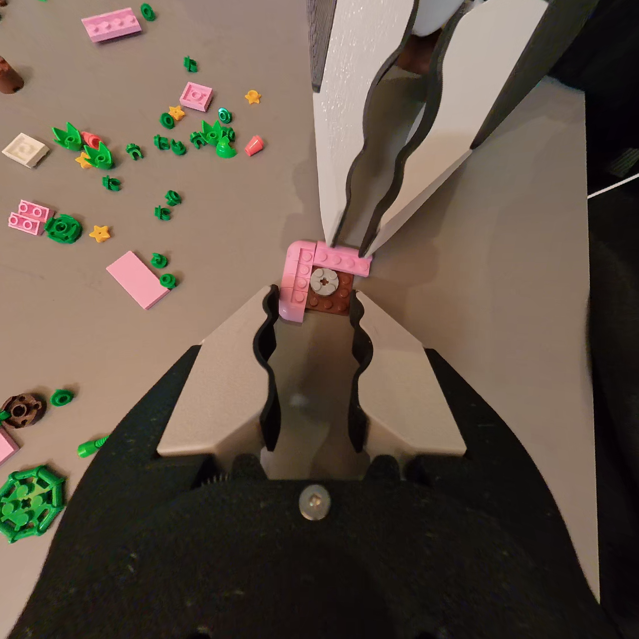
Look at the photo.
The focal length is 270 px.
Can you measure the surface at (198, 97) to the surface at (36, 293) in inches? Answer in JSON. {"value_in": 5.9}
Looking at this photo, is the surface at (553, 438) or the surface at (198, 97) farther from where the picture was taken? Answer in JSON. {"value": "surface at (198, 97)"}
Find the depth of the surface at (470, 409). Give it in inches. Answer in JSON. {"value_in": 2.8}
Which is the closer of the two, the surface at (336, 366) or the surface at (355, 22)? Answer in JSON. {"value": "surface at (355, 22)"}
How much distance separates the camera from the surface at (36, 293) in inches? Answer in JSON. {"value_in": 5.6}
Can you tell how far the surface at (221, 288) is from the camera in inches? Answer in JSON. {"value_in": 5.9}
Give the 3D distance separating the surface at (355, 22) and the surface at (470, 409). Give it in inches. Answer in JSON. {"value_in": 5.1}
